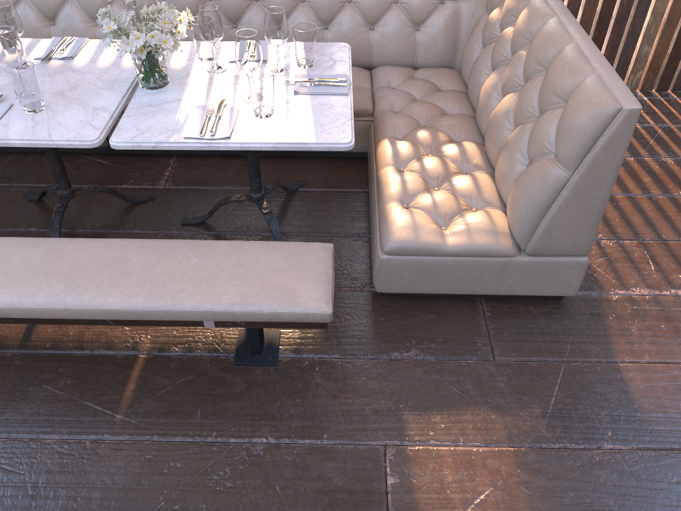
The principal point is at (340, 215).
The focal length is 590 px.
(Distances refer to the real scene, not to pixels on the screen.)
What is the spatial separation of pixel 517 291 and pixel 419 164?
2.11ft

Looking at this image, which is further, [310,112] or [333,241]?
[333,241]

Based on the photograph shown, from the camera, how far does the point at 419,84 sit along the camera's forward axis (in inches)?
117

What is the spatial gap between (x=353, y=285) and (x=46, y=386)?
1.13 meters

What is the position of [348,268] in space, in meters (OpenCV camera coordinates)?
(0.03, 0.22, 2.40)

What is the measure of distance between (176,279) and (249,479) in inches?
24.8

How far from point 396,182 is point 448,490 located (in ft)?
3.67

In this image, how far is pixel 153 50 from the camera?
2048 millimetres

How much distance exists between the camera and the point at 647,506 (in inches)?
66.1

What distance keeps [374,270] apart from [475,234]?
39 cm

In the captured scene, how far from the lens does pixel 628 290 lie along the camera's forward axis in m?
2.33

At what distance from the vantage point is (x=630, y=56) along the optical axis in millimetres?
3457

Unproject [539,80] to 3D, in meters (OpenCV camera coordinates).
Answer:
(0.73, -0.50, 2.17)

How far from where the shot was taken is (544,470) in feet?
5.77

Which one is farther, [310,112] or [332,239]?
[332,239]

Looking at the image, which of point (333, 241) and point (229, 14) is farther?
point (229, 14)

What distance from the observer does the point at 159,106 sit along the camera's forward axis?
6.76ft

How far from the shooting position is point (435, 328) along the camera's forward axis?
217 centimetres

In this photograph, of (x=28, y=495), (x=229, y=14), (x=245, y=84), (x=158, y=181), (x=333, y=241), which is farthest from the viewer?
(x=229, y=14)

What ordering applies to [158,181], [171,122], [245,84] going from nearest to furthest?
[171,122] < [245,84] < [158,181]

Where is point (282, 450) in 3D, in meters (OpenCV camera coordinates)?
(-0.18, 0.72, 1.80)

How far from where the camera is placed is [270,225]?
244 cm

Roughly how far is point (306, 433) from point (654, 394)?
3.82ft
